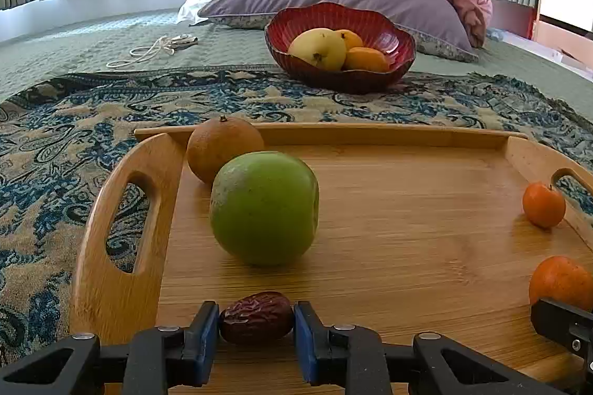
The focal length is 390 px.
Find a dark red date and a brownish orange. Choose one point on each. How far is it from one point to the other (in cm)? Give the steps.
Dark red date: at (257, 318), depth ≈ 14.6 cm
Brownish orange: at (223, 147), depth ≈ 24.1 cm
Difference across the image ≈ 8.5 cm
Depth difference = 24.1 - 14.6 = 9.5 cm
Total distance = √(difference across the image² + depth difference²) = √(8.5² + 9.5²) = 12.7 cm
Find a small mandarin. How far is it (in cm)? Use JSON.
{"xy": [544, 203], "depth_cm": 22.1}
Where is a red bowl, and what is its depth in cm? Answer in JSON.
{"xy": [397, 44], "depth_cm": 51.0}
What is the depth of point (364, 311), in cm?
18.0
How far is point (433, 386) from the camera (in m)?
0.072
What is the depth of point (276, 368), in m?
0.154
